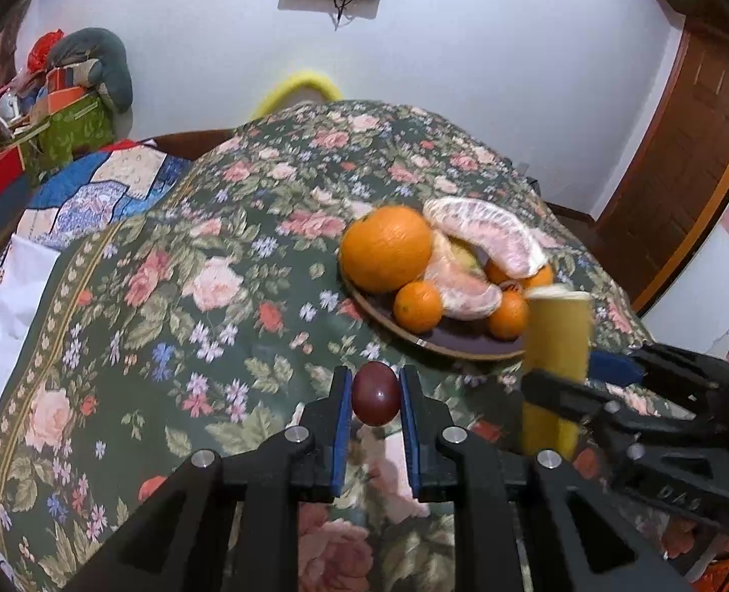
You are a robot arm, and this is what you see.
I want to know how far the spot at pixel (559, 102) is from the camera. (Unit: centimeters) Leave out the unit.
123.0

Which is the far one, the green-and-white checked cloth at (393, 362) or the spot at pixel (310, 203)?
green-and-white checked cloth not found

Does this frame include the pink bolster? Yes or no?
no

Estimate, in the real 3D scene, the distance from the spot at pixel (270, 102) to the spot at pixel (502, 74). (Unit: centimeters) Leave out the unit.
112.9

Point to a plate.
(458, 343)

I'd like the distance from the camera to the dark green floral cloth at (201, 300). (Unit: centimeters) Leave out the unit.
18.9

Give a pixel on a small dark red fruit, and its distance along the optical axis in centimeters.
(376, 394), 10.8 centimetres

